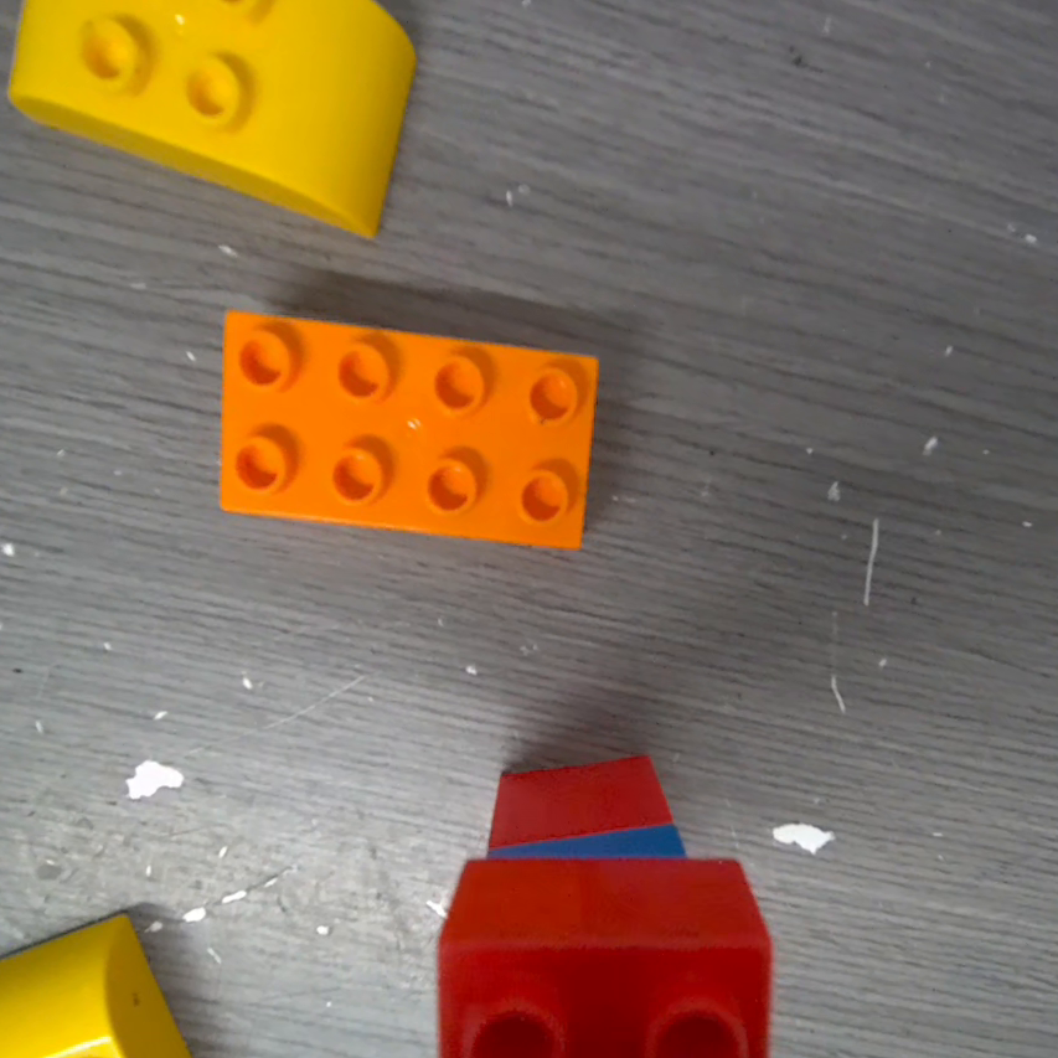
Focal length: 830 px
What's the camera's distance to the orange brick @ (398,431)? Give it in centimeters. 14.0 cm, roughly.
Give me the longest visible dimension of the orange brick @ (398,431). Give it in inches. I make the orange brick @ (398,431) about 2.4 in.
